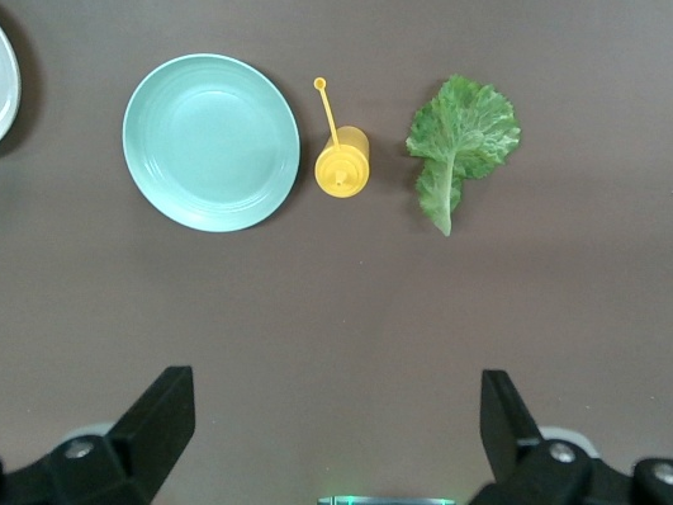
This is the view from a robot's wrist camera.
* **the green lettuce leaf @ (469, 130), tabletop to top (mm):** 35
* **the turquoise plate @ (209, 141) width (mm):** 196
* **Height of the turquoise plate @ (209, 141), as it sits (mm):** 23
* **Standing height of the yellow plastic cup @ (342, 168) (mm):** 154
